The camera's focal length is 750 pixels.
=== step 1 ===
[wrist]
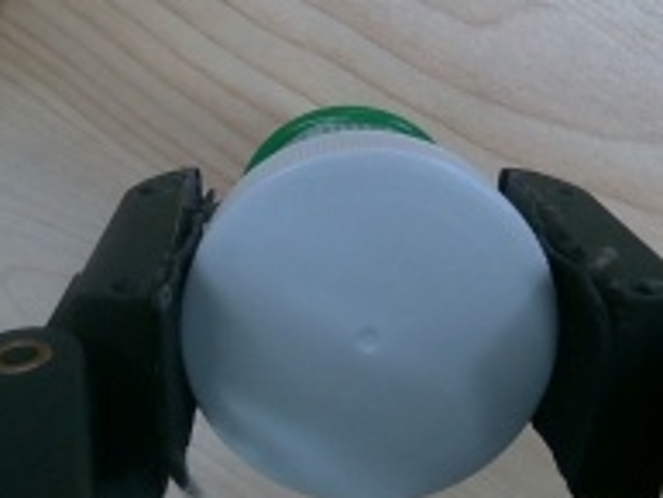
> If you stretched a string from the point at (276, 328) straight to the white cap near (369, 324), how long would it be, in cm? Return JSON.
{"estimate_cm": 1.0}
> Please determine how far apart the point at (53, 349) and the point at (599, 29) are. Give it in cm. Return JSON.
{"estimate_cm": 14.5}
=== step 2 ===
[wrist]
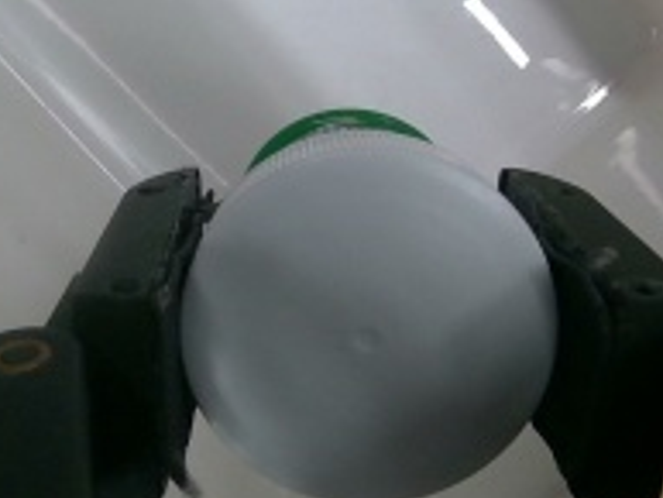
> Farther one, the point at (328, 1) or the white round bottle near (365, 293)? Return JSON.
{"estimate": "point at (328, 1)"}
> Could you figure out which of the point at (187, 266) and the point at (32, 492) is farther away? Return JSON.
{"estimate": "point at (187, 266)"}
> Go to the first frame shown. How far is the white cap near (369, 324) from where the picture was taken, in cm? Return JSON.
{"estimate_cm": 8.2}
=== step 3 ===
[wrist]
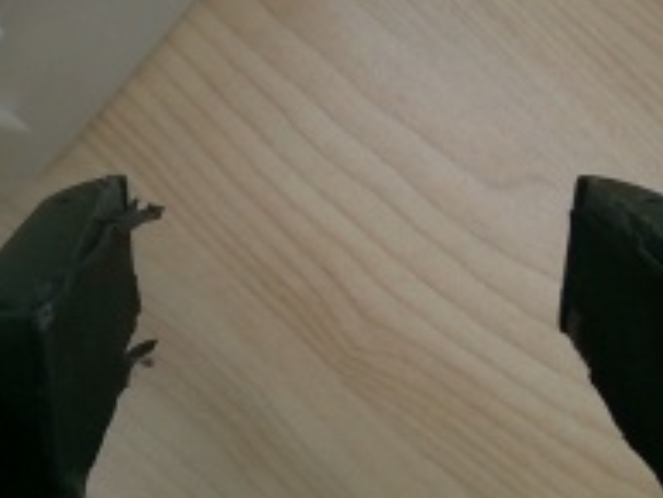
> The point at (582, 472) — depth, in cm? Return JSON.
{"estimate_cm": 23.0}
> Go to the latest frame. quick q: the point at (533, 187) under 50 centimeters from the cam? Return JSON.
{"estimate": true}
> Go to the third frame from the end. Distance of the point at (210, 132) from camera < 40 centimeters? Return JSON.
{"estimate": true}
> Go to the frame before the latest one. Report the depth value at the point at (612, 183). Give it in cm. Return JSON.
{"estimate_cm": 19.4}
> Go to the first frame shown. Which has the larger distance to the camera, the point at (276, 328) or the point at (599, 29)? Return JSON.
{"estimate": "point at (599, 29)"}
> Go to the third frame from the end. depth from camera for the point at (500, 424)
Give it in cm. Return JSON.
{"estimate_cm": 8.5}
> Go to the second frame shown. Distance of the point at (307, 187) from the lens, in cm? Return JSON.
{"estimate_cm": 8.0}
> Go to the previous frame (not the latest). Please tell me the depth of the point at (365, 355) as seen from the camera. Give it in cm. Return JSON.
{"estimate_cm": 8.2}
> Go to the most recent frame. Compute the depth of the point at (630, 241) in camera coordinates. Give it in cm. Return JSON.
{"estimate_cm": 8.7}
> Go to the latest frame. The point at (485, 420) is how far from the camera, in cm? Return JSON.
{"estimate_cm": 22.7}
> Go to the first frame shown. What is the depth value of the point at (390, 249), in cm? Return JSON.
{"estimate_cm": 8.1}
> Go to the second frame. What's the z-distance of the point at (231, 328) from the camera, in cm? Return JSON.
{"estimate_cm": 8.2}
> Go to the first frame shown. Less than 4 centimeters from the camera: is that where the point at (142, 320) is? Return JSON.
{"estimate": false}
